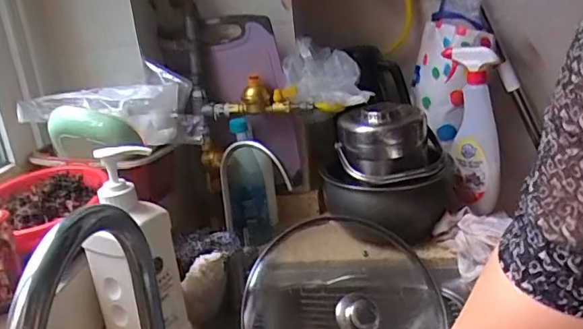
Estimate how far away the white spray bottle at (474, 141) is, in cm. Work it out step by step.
Edges: (471, 47), (480, 215)
Physical size ≈ 30.7 cm
Size in pixels = √((480 - 471)² + (215 - 47)²) = 168 px
Focal length ≈ 520 px
Depth = focal length × physical size / size in pixels = 520 × 30.7 / 168 = 95.0 cm
